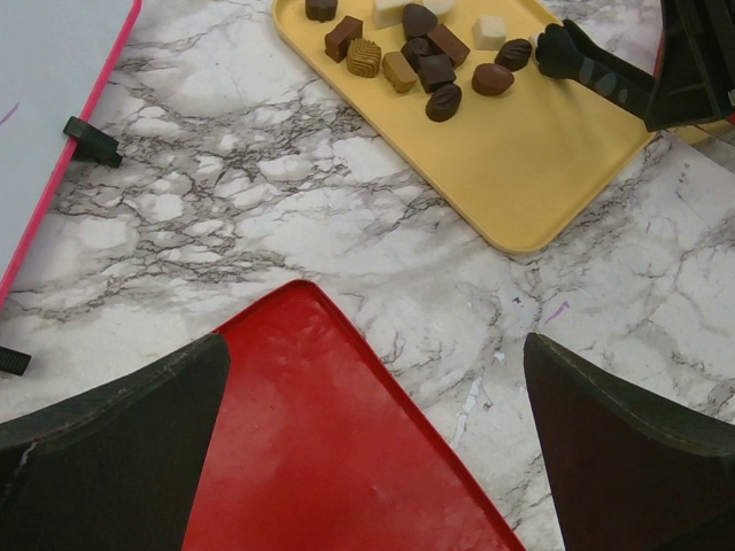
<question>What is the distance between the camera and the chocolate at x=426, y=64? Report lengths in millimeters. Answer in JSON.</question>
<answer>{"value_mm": 413}</answer>
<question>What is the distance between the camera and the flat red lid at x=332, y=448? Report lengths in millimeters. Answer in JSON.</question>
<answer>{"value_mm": 322}</answer>
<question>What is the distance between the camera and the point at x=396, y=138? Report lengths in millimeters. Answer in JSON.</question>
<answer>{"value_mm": 404}</answer>
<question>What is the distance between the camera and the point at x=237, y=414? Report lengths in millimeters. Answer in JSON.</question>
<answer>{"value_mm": 323}</answer>
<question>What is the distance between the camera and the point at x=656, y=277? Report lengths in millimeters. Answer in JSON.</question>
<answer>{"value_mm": 395}</answer>
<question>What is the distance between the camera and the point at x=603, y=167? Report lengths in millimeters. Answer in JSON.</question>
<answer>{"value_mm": 420}</answer>
